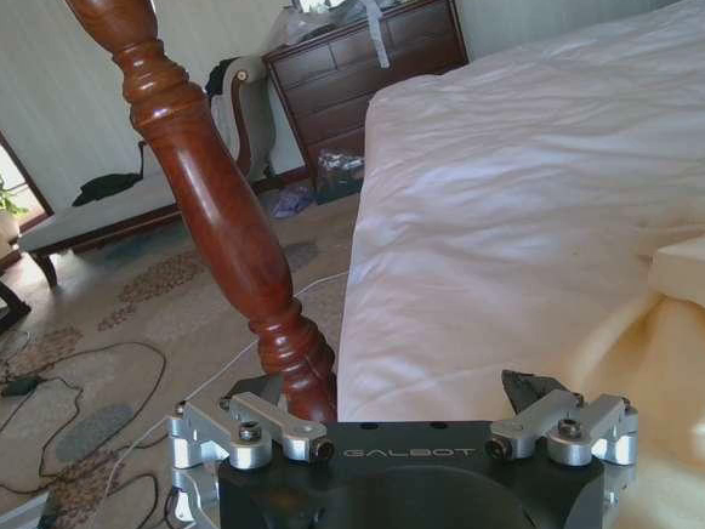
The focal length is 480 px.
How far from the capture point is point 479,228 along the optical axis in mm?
461

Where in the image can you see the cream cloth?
[694,325]

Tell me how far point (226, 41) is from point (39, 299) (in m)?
2.086

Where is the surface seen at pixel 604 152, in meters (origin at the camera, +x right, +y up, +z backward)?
(0.283, 0.126, -0.525)

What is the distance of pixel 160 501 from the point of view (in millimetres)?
1212

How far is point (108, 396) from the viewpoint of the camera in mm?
1753

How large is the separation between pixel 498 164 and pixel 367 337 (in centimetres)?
33.5

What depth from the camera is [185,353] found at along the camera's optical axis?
184.4 centimetres

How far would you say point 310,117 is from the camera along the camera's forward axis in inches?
118.69

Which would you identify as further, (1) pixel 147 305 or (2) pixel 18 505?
(1) pixel 147 305

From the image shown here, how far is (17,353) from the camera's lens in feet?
7.917

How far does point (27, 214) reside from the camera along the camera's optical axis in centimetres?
474.8

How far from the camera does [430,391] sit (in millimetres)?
278

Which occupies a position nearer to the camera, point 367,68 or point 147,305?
point 147,305

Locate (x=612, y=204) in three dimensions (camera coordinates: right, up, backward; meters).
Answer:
(0.234, 0.054, -0.421)

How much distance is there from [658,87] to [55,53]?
12.608 ft

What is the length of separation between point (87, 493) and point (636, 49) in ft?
5.684

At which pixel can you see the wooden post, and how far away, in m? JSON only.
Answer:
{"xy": [209, 204], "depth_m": 0.563}

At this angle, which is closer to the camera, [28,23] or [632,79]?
[632,79]
